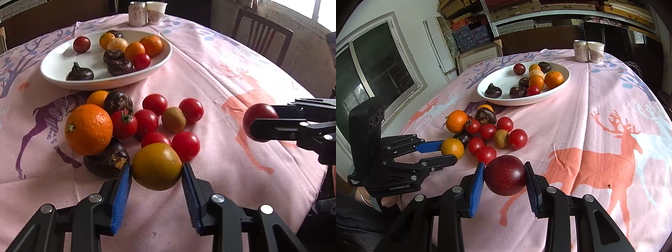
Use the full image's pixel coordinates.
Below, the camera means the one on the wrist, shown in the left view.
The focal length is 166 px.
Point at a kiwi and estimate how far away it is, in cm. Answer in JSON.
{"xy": [173, 119], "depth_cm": 18.3}
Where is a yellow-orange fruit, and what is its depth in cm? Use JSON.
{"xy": [156, 166], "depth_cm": 10.8}
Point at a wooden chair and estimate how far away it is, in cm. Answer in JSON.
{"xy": [261, 30], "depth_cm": 68.5}
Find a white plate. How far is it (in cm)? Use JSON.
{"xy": [56, 62], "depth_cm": 27.8}
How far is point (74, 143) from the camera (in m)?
0.123
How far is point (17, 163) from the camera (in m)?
0.150
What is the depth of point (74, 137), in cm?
12.2
